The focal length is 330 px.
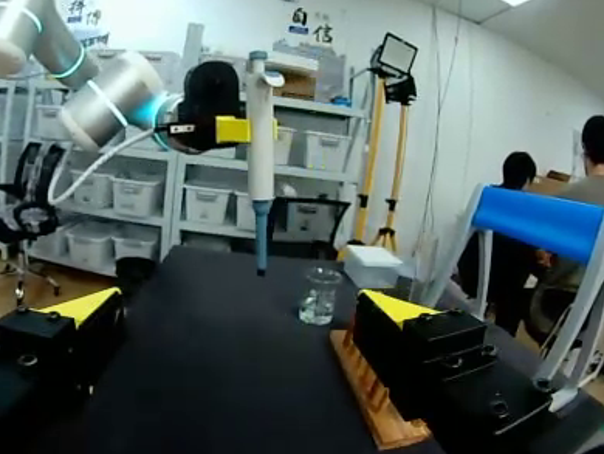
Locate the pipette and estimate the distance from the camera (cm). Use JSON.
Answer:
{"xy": [264, 151], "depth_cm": 30.1}

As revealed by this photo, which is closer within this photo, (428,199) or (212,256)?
(212,256)

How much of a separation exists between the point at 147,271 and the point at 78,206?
68.7 cm

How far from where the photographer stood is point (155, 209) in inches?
76.75

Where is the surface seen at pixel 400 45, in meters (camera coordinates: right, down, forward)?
(0.640, -1.049, 1.695)

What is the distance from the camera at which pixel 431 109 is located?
258.9 centimetres

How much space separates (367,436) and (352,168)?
2107 mm

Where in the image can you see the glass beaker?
(321, 295)

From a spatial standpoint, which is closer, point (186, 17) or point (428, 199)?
point (186, 17)

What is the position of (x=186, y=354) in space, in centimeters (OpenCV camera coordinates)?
(-14.6, 17.5, 39.6)

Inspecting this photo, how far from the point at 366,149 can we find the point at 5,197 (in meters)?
2.61

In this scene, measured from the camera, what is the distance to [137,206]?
6.002 ft

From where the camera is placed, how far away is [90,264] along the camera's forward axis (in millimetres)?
1876

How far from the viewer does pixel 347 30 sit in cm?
233.3

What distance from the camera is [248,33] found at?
2215 mm

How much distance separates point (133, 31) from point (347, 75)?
180.5 cm

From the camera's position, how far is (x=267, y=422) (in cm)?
30.5

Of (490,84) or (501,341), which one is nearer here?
(501,341)

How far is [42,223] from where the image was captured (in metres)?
1.44
